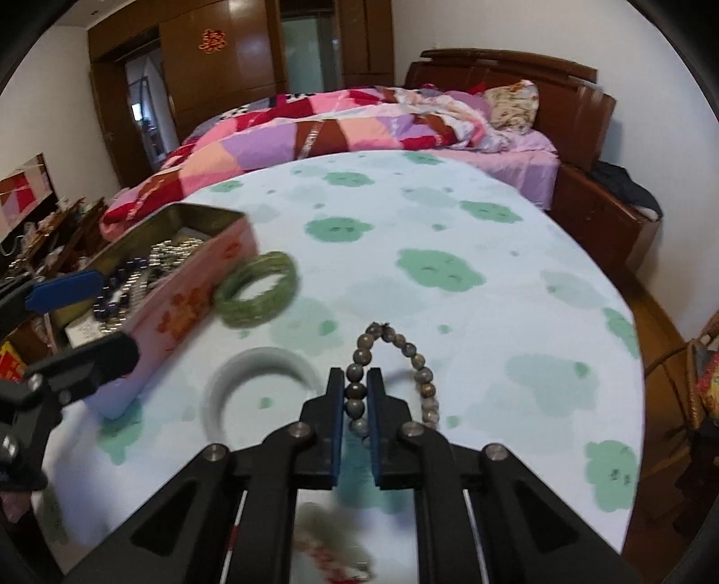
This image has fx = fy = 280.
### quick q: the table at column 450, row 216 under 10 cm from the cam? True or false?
False.

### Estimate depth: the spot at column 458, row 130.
The camera is separated from the spot at column 458, row 130 by 89.3 cm.

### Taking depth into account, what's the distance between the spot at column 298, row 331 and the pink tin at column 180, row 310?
A string stretched from the spot at column 298, row 331 to the pink tin at column 180, row 310 would measure 9.0 cm.

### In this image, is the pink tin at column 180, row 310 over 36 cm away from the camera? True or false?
False.

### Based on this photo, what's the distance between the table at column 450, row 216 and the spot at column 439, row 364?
The spot at column 439, row 364 lies at a distance from the table at column 450, row 216 of about 17.3 cm.

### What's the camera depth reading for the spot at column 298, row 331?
The spot at column 298, row 331 is at a depth of 18.2 cm.

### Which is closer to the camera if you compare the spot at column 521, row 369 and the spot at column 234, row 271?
In the comparison between the spot at column 521, row 369 and the spot at column 234, row 271, the closer to the camera is the spot at column 521, row 369.

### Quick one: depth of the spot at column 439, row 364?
The distance between the camera and the spot at column 439, row 364 comes out to 15.6 cm.

